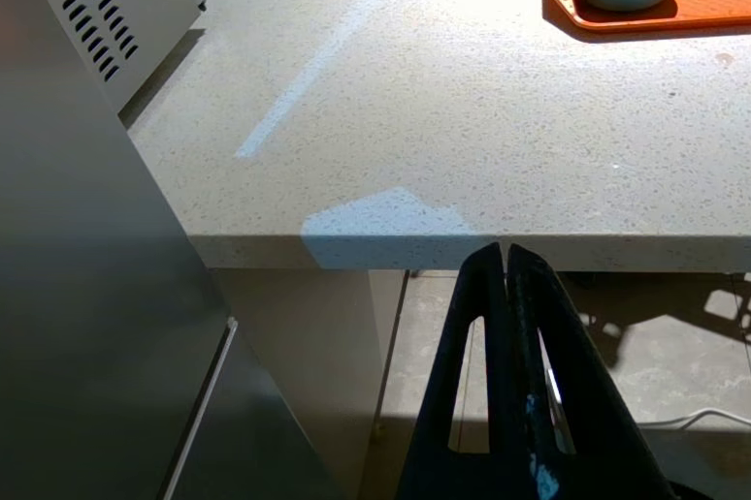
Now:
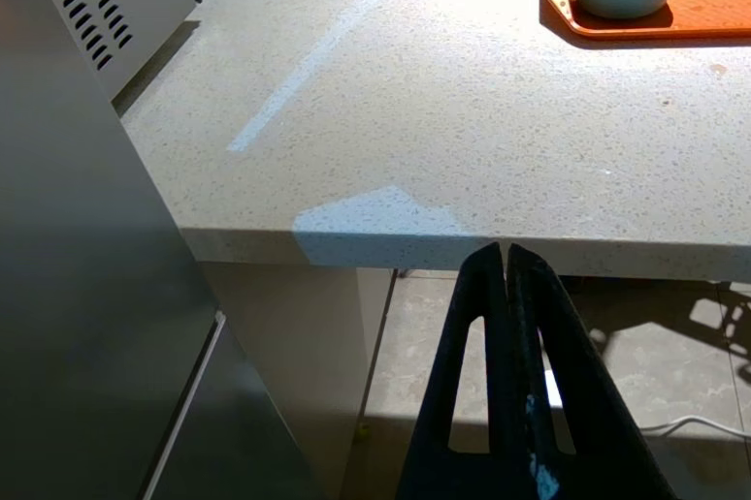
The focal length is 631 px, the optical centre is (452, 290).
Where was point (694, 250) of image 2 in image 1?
[704, 242]
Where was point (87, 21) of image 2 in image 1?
[93, 34]
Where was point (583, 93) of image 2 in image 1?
[588, 87]
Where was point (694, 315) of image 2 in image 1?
[708, 307]
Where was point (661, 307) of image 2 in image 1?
[675, 300]
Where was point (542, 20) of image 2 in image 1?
[546, 15]
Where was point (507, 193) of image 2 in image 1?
[515, 190]
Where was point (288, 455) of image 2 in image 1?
[304, 458]
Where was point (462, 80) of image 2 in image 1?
[466, 79]
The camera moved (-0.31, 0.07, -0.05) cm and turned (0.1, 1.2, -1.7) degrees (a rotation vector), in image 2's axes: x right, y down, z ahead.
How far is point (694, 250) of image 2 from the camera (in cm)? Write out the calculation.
Same point in image 1: (704, 242)
Lens distortion: small
Corrected for the turn = (704, 242) rotated by (-0.1, -1.2, 1.7) degrees = (690, 251)
Parallax in x = 690 - 694 = -4 px, too small to triangulate
Depth by eye ≈ 45.3 cm
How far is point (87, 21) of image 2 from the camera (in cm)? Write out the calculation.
Same point in image 1: (93, 34)
Lens distortion: small
Corrected for the turn = (93, 34) rotated by (-0.1, -1.2, 1.7) degrees = (83, 21)
Parallax in x = 83 - 87 = -4 px, too small to triangulate
Depth by eye ≈ 53.9 cm
